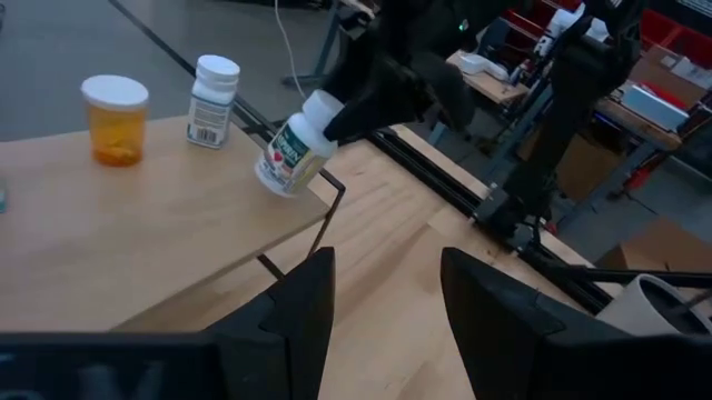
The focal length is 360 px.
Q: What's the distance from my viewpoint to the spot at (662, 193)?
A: about 413 cm
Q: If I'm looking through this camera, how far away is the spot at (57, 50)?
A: about 203 cm
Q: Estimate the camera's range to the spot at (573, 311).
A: about 7 cm
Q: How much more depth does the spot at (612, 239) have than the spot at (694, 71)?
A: about 71 cm
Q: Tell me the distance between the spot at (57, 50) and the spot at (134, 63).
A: about 37 cm
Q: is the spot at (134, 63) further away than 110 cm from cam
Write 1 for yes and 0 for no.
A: 1
